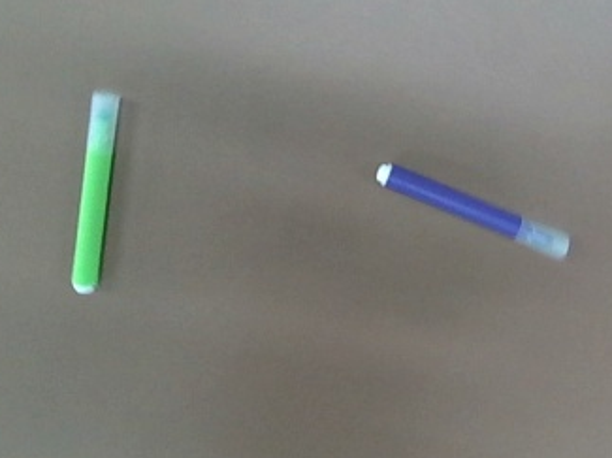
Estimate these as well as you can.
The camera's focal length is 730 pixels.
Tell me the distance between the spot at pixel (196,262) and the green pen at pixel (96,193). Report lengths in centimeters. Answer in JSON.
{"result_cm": 7.6}
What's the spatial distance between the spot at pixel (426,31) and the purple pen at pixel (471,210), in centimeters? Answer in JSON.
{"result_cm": 11.6}
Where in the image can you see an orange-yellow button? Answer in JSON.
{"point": null}
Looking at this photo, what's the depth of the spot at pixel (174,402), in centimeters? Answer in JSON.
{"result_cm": 53.6}
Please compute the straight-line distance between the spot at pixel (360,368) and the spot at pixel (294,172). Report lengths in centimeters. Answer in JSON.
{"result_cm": 14.5}
